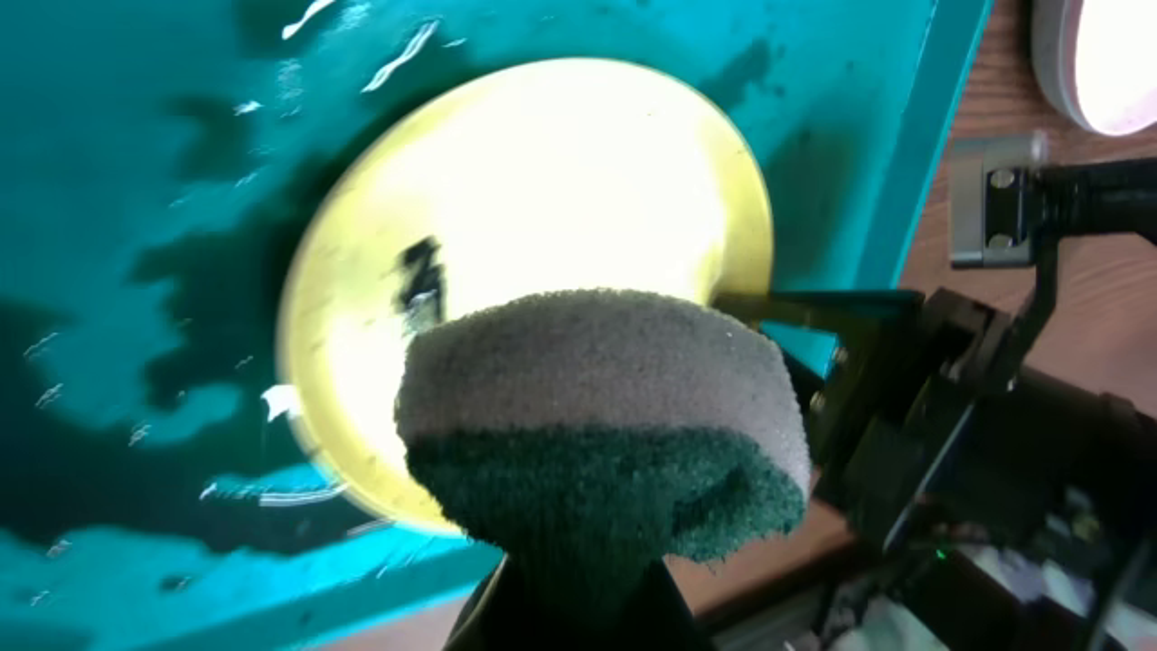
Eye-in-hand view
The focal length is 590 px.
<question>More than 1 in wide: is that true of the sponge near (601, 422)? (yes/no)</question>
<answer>yes</answer>
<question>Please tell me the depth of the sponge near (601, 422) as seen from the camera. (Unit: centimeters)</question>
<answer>approx. 6.3 cm</answer>
